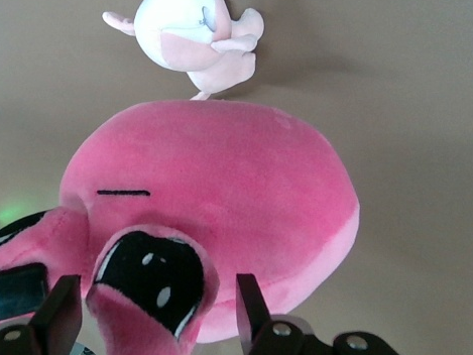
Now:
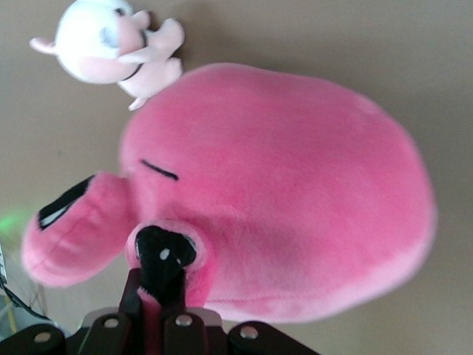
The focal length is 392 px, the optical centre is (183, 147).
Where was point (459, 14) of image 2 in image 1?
out of view
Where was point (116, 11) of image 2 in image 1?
out of view
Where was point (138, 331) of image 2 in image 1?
on the gripper
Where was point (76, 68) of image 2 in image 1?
[157, 50]
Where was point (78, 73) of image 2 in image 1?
[158, 56]
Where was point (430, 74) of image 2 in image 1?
out of view
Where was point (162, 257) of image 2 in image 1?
moved
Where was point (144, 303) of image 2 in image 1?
on the gripper
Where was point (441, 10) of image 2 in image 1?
out of view
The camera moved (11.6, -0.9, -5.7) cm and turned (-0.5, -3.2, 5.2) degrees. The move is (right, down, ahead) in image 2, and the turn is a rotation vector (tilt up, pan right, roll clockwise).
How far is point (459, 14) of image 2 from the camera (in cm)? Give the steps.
Match in image 1: out of view, so can't triangulate
Depth: about 38.9 cm
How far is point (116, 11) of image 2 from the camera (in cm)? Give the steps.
Match in image 1: out of view, so can't triangulate
Depth: about 45.1 cm
